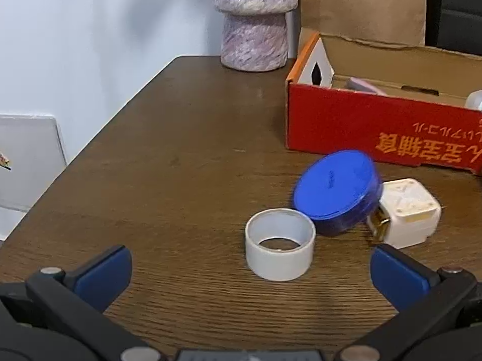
Q: If this image were split down the middle into two tiles, which tile would hold the blue-lidded jar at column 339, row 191, right or left?
A: Right.
Q: Assuming grippers parked at each side edge of the image and the closer one picks things up, will the right gripper pick up the blue-lidded jar?
A: Yes.
